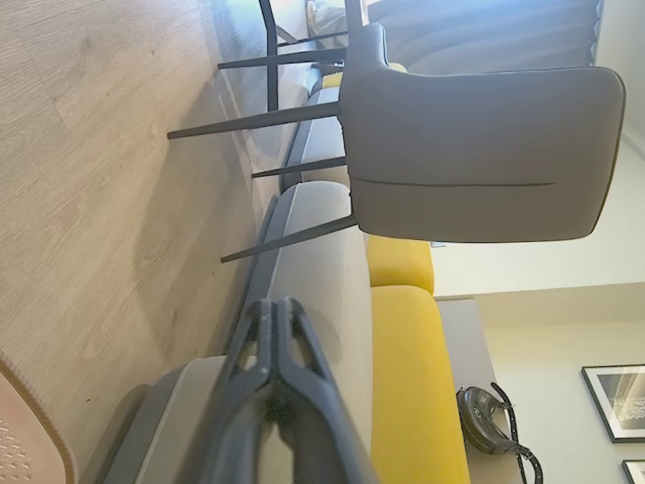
Which is nearest the camera out of the point at 303,184 and the point at 206,318?
The point at 206,318.
Can the camera see the grey chair right now? True or false?
True.
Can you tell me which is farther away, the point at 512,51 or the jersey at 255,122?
Jersey not visible.
